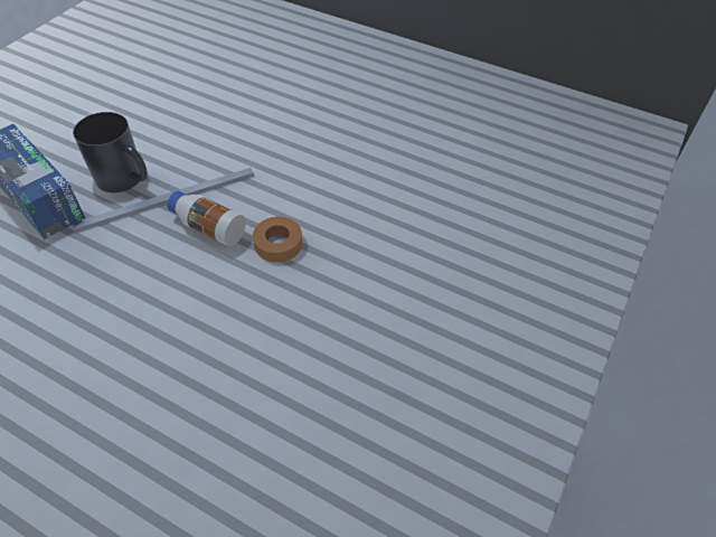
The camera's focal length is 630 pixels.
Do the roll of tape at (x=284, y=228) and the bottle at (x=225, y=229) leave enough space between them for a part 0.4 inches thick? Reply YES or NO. YES
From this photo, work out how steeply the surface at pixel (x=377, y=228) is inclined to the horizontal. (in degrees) 0°
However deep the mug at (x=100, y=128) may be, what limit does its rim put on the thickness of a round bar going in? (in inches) 2.7 inches
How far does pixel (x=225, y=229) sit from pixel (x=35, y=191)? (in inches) 9.6 inches
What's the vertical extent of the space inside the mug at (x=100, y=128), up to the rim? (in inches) 3.3 inches
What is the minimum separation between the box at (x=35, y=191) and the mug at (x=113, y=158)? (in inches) 1.5 inches
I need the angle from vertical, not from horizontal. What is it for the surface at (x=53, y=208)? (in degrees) 0°
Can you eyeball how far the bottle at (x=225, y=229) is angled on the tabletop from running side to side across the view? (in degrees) 31°
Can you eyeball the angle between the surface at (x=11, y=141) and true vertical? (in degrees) 90°
